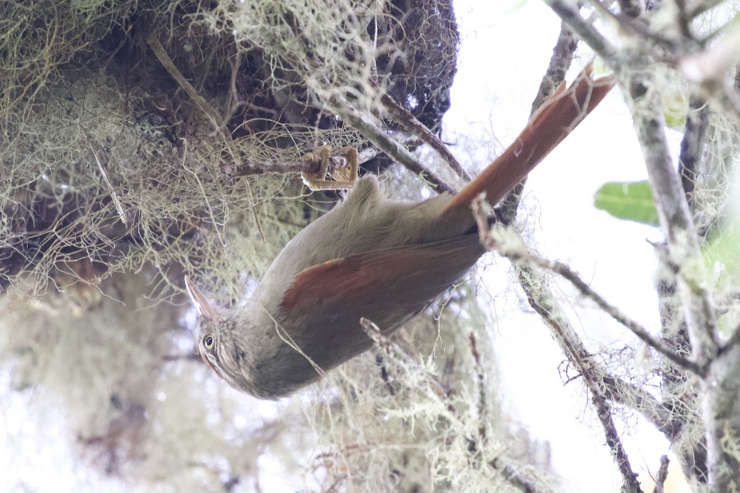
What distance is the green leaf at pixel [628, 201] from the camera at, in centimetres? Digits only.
29.2
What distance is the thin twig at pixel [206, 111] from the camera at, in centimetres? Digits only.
35.4
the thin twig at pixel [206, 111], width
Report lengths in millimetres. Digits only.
3
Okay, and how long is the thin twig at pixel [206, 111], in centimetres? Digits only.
8.3
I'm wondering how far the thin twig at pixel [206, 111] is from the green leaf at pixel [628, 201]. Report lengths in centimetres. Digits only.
15.1
